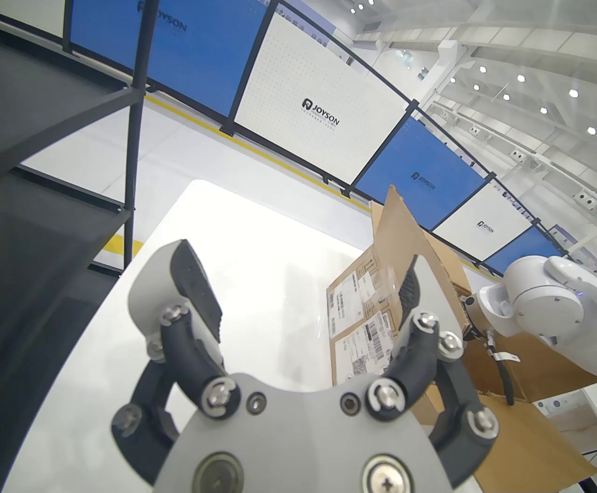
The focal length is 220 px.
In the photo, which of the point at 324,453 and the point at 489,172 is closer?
the point at 324,453

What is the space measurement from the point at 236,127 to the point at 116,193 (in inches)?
57.11

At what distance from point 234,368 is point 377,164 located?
2697 mm

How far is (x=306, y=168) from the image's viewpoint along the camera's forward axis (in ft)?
8.753

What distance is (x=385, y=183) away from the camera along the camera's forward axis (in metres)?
2.743

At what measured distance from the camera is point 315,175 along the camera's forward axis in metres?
2.702

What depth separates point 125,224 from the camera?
0.688 metres

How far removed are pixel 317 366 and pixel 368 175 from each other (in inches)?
103.69

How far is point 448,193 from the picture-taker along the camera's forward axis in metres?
2.866

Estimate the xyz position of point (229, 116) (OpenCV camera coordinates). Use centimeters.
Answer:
(-72.3, -127.5, 213.2)

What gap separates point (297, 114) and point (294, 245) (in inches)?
81.10

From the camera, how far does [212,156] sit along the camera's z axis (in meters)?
1.829

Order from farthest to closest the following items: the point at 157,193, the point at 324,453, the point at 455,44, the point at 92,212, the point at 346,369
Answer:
the point at 455,44 → the point at 157,193 → the point at 92,212 → the point at 346,369 → the point at 324,453

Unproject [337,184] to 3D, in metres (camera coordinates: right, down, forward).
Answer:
(0.418, -0.777, 2.749)

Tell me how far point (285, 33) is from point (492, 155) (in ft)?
16.472

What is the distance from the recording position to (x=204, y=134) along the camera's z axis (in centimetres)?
198.9

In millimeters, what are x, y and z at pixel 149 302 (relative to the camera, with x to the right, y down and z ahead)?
(-58, 21, 81)

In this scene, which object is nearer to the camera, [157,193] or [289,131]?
[157,193]

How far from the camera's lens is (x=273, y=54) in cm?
180.4

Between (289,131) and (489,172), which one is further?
(489,172)

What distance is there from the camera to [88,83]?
387 millimetres

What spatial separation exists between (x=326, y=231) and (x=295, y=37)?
1612 mm

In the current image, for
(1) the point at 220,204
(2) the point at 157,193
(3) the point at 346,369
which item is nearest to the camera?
(3) the point at 346,369
